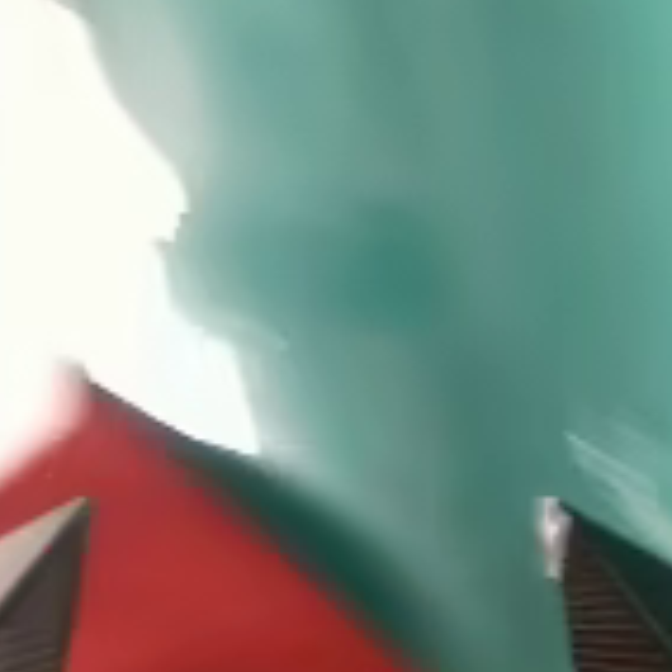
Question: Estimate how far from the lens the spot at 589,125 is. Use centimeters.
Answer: ~31.2cm

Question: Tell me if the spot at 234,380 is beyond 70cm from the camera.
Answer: nope

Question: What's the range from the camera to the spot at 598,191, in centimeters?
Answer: ~31.6cm

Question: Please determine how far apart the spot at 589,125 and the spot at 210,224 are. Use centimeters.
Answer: ~10.7cm

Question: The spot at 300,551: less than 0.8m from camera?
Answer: yep

